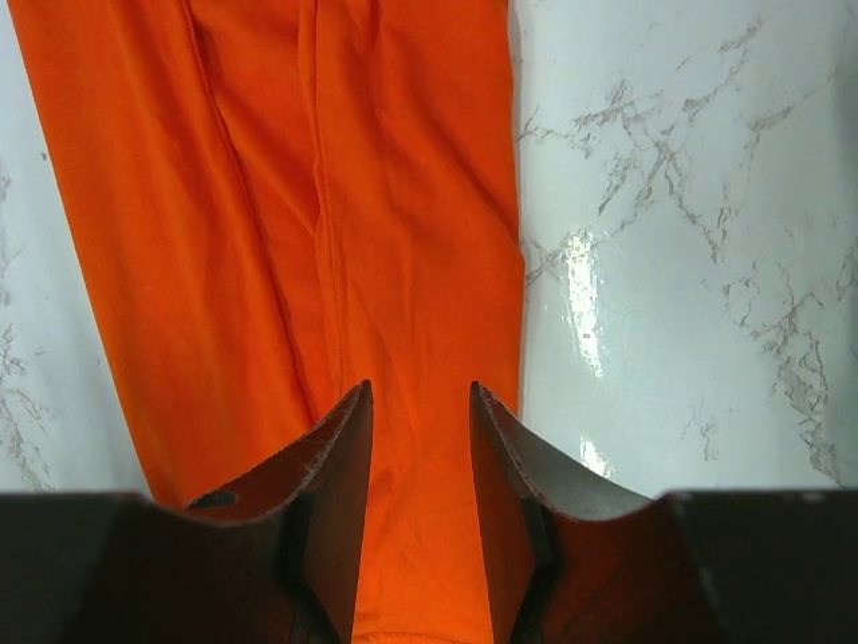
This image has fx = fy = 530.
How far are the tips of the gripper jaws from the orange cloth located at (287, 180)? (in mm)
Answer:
139 mm.
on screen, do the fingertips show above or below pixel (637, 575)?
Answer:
Above.
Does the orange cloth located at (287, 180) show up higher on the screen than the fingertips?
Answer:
Yes.
